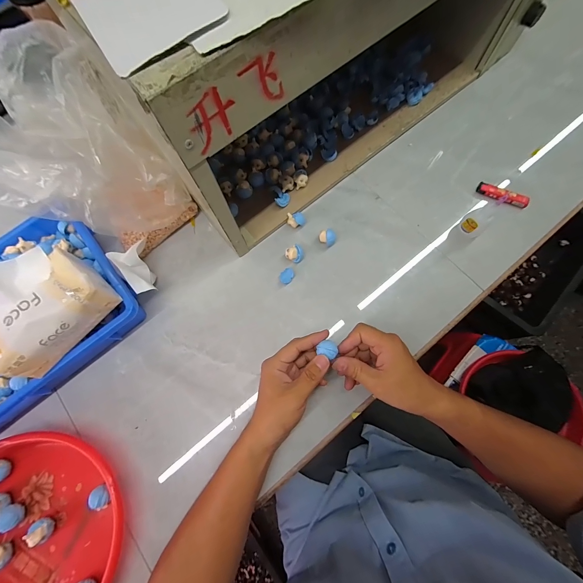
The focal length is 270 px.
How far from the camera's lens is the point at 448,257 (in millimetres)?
431

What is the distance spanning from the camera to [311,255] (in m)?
0.449

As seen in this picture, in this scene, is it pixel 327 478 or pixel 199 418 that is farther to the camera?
pixel 327 478

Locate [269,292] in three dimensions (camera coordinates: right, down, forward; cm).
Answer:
(-3.6, 0.2, 43.5)

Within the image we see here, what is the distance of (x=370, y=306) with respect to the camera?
42.2 centimetres

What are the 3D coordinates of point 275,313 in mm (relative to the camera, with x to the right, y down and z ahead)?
(-25, 35, 425)

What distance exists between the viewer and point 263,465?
32.7 cm

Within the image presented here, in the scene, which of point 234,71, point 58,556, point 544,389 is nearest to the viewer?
point 234,71

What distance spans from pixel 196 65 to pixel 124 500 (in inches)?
19.73

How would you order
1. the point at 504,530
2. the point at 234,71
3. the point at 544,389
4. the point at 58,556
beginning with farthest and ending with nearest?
the point at 544,389
the point at 58,556
the point at 504,530
the point at 234,71

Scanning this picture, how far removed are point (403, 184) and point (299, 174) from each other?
181 millimetres

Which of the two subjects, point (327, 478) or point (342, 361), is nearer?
point (342, 361)

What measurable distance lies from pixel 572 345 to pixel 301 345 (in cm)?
129.6

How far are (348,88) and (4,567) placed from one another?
34.47 inches

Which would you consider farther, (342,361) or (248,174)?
(248,174)

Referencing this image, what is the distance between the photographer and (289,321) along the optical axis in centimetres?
42.2

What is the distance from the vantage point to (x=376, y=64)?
1.690 ft

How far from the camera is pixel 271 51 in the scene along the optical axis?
22.3 centimetres

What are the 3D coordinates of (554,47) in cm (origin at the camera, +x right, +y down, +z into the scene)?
(62.2, -57.8, 64.6)

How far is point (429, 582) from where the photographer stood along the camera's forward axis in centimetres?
26.3

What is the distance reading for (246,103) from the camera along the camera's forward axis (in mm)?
245

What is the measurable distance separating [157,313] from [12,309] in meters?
0.166

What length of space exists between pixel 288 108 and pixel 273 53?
1.005 feet
